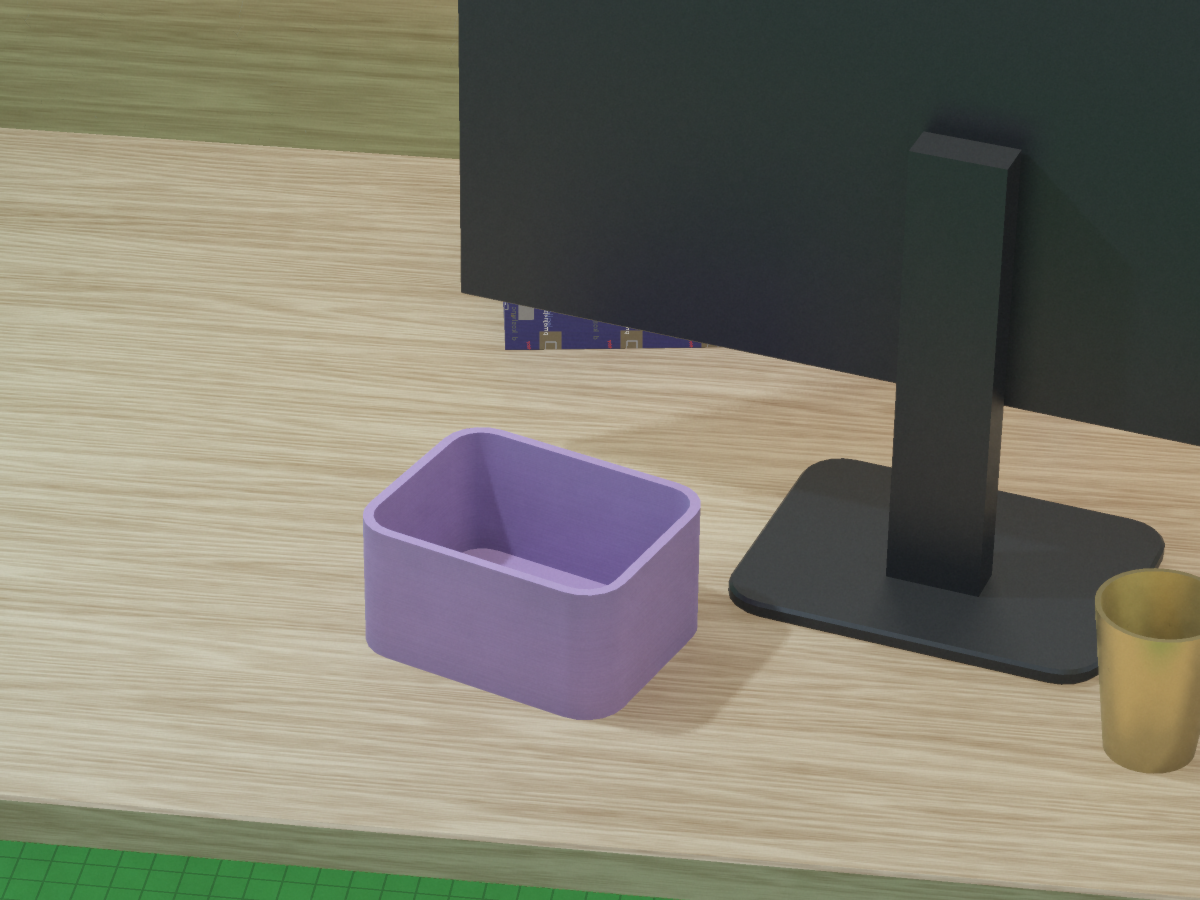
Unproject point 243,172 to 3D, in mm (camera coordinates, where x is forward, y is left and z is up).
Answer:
(2777, 240, 186)

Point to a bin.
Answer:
[544, 537]

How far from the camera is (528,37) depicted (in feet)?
7.507

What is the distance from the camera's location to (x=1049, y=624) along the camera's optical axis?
230.0cm

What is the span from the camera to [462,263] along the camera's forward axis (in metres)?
2.380

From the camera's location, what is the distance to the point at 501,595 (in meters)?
2.218

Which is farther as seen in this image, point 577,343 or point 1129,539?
point 577,343

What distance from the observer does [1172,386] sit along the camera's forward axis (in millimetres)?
2240

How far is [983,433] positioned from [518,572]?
27.1cm

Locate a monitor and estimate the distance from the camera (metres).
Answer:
[873,252], 2.271 metres

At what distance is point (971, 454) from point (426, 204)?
0.586 meters

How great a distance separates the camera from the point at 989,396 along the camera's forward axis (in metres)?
2.256

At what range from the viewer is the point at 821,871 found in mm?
2125

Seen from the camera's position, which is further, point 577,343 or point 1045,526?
point 577,343

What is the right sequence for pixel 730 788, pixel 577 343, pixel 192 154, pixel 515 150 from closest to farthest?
pixel 730 788, pixel 515 150, pixel 577 343, pixel 192 154

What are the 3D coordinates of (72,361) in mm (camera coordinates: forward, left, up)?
(2559, 327, 55)

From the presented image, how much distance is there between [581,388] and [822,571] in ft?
0.851

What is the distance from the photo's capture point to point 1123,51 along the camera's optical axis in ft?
7.064

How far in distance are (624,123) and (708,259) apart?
0.091 metres
